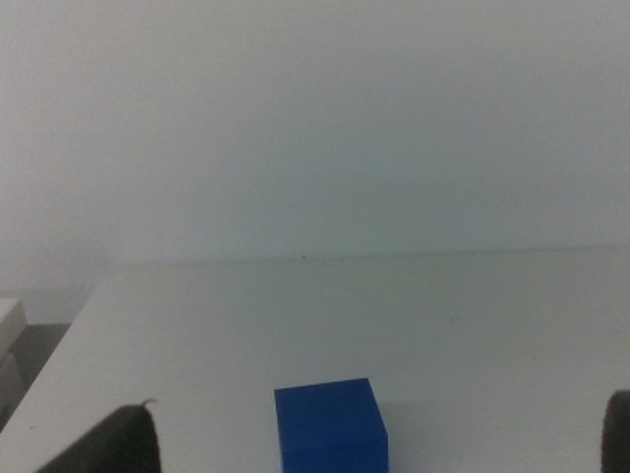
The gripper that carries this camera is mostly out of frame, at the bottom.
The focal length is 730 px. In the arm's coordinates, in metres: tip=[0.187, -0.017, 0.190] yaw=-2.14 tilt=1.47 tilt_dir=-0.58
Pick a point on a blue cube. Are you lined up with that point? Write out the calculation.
Blue cube: pixel (334, 454)
Going straight down, the gripper lands: below the image
Error right in the image ≈ -0.012 m
Error up in the image ≈ 0.163 m
Image right, in the arm's axes = (cos(yaw), sin(yaw)) = (cos(-2.14), sin(-2.14)) = (-0.539, -0.842)
Image up, in the arm's axes = (-sin(yaw), cos(yaw)) = (0.842, -0.539)
Move = error right · image right + error up · image up = -0.012 · (-0.539, -0.842) + 0.163 · (0.842, -0.539) = (0.144, -0.078) m
New position = tip + move = (0.187, -0.017) + (0.144, -0.078) = (0.331, -0.095) m
Distance to move = √(0.144² + (-0.078)²) = 0.164 m
Lined up (within 0.02 m)? 0.164 ≥ 0.02, so no
